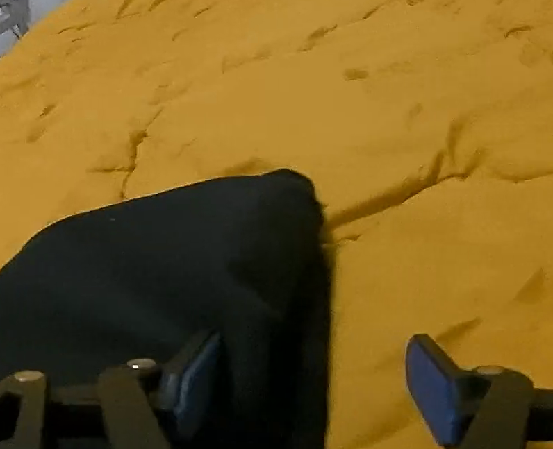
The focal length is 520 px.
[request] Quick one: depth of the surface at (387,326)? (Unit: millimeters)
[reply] 187 mm
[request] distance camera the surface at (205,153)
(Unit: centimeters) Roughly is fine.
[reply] 39 cm
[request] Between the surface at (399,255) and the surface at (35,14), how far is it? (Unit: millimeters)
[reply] 2215 mm
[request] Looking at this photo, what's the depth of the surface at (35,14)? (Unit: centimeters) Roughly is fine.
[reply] 193 cm
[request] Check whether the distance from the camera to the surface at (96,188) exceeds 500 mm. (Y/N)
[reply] N
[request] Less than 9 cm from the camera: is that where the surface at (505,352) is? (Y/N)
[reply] N
